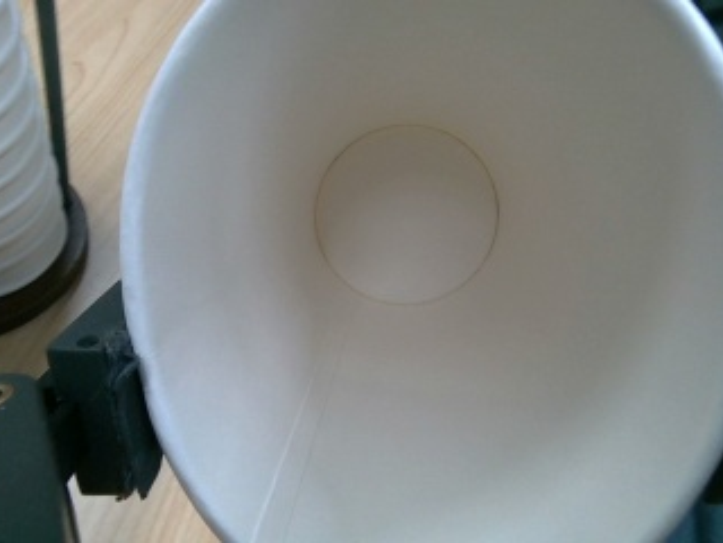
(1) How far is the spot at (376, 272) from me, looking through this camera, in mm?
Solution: About 129 mm from the camera.
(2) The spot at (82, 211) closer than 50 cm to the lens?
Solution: Yes.
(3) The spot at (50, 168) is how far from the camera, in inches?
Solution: Around 7.6 in.
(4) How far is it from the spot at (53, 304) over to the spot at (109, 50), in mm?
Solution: Somewhere around 201 mm.
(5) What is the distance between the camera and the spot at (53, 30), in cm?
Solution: Roughly 17.0 cm from the viewpoint.
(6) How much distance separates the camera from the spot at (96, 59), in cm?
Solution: I'd estimate 31.6 cm.
